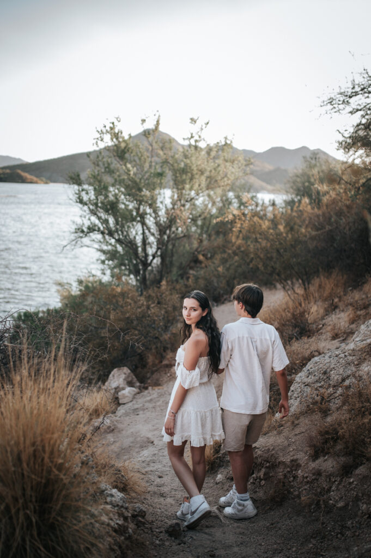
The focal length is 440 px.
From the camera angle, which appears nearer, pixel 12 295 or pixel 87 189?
pixel 87 189

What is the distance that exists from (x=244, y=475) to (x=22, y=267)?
110 feet

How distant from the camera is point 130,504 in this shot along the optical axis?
348cm

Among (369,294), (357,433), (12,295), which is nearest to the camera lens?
(357,433)

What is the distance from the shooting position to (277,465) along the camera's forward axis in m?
4.14

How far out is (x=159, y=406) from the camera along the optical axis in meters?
7.80

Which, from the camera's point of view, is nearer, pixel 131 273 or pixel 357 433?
pixel 357 433

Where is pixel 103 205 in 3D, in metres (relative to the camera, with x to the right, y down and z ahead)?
(-2.70, -2.42, 14.39)

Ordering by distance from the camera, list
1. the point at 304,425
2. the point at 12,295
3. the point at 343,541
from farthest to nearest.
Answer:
1. the point at 12,295
2. the point at 304,425
3. the point at 343,541

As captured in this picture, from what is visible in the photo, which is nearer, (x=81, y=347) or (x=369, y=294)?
(x=81, y=347)

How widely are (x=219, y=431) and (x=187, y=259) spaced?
1335 cm

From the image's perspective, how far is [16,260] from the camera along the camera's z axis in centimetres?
3691

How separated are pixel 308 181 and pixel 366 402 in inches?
677

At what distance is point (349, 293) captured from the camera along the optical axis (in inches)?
326

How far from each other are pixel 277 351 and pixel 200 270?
1127 cm

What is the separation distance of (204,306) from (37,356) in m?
1.71

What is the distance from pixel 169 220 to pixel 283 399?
1170cm

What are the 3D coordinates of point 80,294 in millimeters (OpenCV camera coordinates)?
(-3258, 484, 13555)

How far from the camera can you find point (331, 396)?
451cm

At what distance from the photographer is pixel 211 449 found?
4.88m

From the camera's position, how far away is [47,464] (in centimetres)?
239

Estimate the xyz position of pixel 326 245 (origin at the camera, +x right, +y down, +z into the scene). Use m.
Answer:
(3.20, -0.76, 9.91)

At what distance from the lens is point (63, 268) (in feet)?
113
